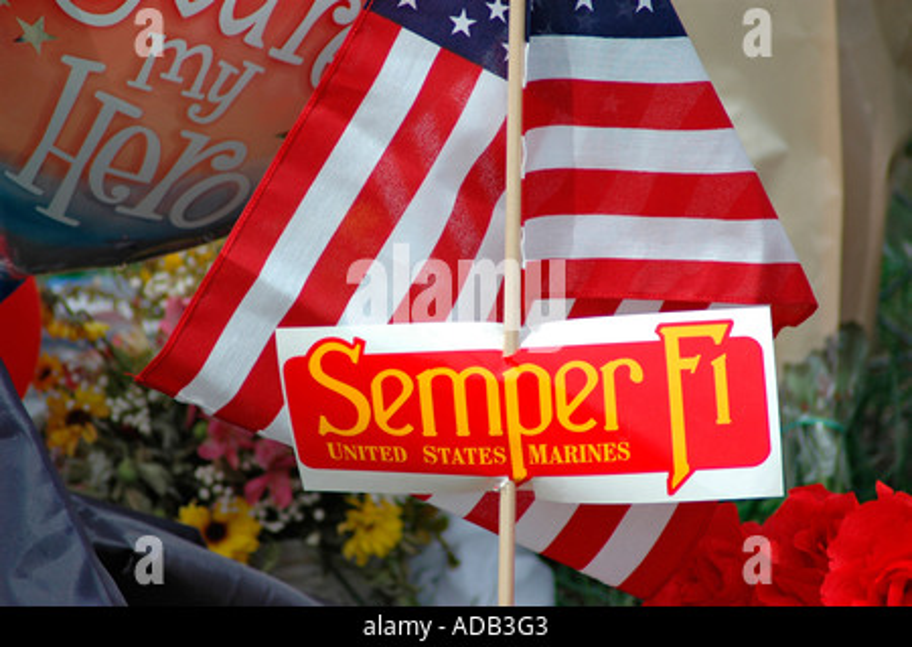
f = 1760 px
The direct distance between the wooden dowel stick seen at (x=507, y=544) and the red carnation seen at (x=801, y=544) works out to 18 cm.
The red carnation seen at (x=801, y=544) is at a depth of 97 cm.
